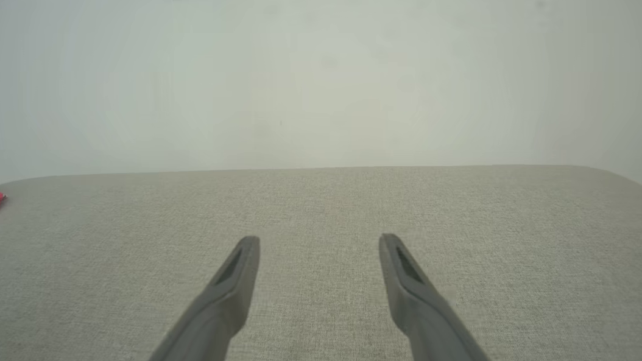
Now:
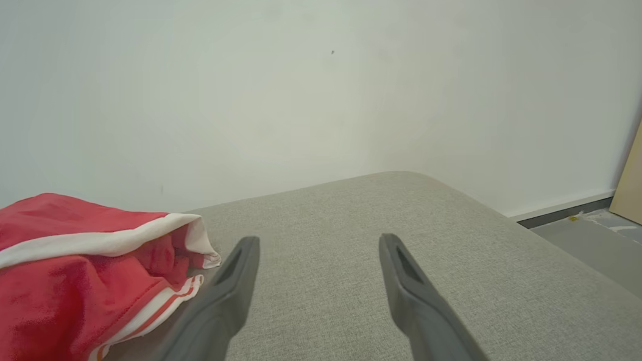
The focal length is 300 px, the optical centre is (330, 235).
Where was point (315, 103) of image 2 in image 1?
[501, 66]
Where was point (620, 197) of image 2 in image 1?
out of view
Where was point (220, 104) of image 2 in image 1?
[391, 56]
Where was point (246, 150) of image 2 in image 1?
[403, 112]
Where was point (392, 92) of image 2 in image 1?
[604, 66]
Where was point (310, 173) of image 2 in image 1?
[466, 149]
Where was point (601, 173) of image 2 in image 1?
out of view
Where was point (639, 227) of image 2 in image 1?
out of view
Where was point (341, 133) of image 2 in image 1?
[520, 107]
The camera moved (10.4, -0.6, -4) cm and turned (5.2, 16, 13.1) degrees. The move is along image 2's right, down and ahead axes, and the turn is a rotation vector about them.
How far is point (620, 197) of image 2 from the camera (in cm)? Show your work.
Match in image 1: out of view, so can't triangulate
Depth ≈ 91.9 cm
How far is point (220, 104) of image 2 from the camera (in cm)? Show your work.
Match in image 1: (391, 56)
Lens distortion: small
Without the rotation = (391, 56) rotated by (-5.2, -16, -13.1) degrees = (269, 92)
Shift in x = 269 − 220 = 49 px
Pixels from centre = 269 − 330 = -61 px
Depth = (focal length × move right − pixels from centre × move ahead) ÷ shift = (300 × 10.4 − (-61) × (-4)) ÷ 49 = (3120 − 244) ÷ 49 = 2876 ÷ 49 = 58.7 cm
